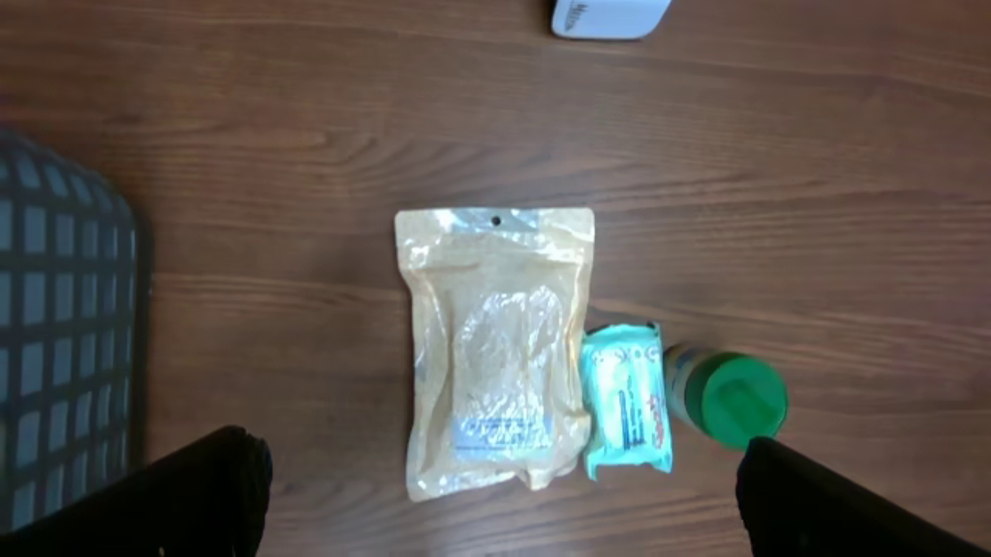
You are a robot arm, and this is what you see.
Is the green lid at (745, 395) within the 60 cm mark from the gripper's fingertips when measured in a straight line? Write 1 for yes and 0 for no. 1
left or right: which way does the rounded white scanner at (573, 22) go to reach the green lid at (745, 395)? right
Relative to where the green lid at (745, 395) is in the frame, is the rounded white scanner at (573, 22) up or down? up
